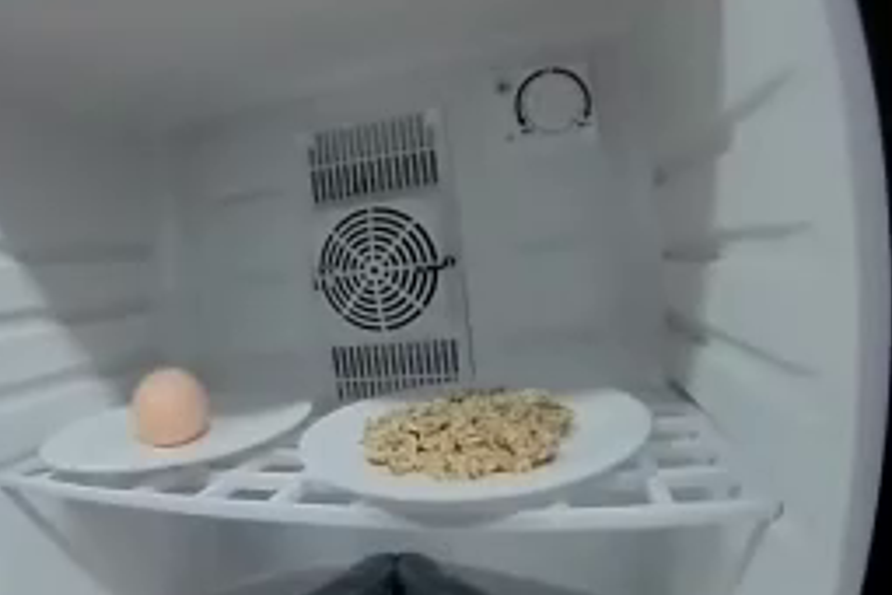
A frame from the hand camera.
What depth does the camera see the fan grille seen at (379, 257) at?
[a] 0.97 m [b] 0.58 m [c] 0.20 m [d] 0.34 m
d
Give your best guess for how wide the fan grille seen at (379, 257) is.
[a] 0.15 m [b] 0.08 m [c] 0.05 m
b
How far is the fan grille seen at (379, 257) to the round peach-coloured food seen at (169, 400)?
[a] 0.16 m [b] 0.32 m
a
How much distance separates the camera from the round peach-coloured food?
[a] 0.26 m [b] 0.96 m [c] 0.50 m
a
